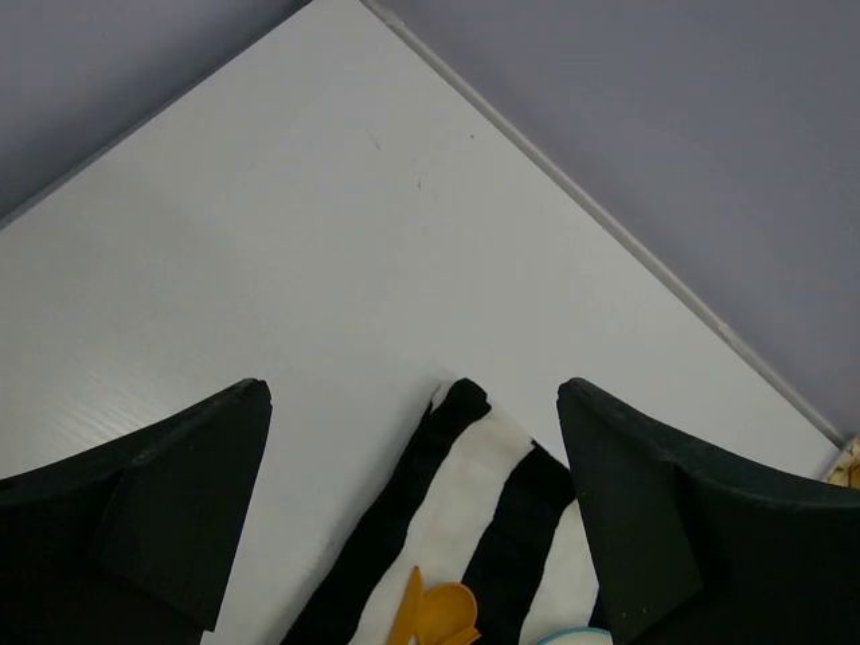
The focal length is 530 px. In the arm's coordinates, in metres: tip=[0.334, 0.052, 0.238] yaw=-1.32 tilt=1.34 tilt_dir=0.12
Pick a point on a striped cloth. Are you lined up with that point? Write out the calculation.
Striped cloth: at (476, 507)
Spot straight below the gripper: (254, 483)
Offset right in the image ≈ 0.164 m
Offset up in the image ≈ -0.007 m
Image right, in the arm's axes = (cos(yaw), sin(yaw)) = (cos(-1.32), sin(-1.32)) = (0.248, -0.969)
Image up, in the arm's axes = (-sin(yaw), cos(yaw)) = (0.969, 0.248)
Move = offset right * image right + offset up * image up = 0.164 * (0.248, -0.969) + (-0.007) * (0.969, 0.248) = (0.034, -0.161) m
Target = tip + move = (0.334, 0.052) + (0.034, -0.161) = (0.368, -0.109) m
Length of the move = sqrt(0.034^2 + (-0.161)^2) = 0.165 m
Lined up (within 0.02 m)? 0.165 >= 0.02, so no
